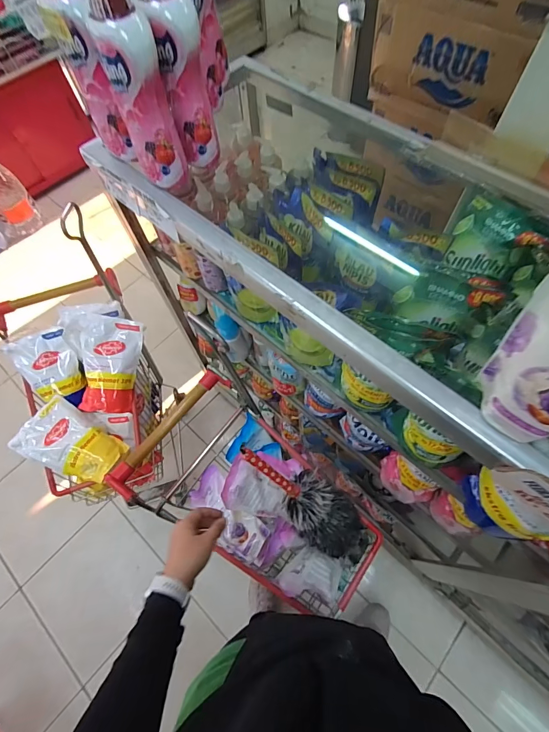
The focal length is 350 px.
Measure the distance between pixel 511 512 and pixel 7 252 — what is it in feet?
8.777

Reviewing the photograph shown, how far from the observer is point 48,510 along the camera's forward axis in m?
1.425

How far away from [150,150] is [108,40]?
0.115m

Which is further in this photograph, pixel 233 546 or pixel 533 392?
pixel 233 546

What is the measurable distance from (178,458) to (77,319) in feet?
2.107

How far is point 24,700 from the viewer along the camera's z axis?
1.264 metres

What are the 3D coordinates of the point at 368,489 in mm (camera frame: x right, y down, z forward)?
(256, 337, 942)

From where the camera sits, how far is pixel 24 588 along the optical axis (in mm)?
1295

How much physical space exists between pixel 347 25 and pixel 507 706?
3179 millimetres

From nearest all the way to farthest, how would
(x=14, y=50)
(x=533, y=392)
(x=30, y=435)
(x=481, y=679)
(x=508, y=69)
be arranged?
(x=533, y=392) < (x=508, y=69) < (x=30, y=435) < (x=481, y=679) < (x=14, y=50)

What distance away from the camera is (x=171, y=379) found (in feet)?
6.637

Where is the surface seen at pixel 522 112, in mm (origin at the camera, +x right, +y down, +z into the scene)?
(361, -369, 503)

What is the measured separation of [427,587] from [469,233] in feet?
3.918

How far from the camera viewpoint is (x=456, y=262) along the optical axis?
0.579m

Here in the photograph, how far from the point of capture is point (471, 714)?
3.524ft

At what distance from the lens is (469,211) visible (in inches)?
21.77

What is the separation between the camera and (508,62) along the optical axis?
629mm

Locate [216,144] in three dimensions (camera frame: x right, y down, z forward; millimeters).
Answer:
(-89, -341, 531)

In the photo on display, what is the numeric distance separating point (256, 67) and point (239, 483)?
2.954 feet

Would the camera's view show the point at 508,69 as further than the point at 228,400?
No

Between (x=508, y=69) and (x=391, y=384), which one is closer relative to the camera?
(x=391, y=384)

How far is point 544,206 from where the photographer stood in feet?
1.553

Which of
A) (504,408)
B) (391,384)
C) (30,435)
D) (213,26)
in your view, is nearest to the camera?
(504,408)
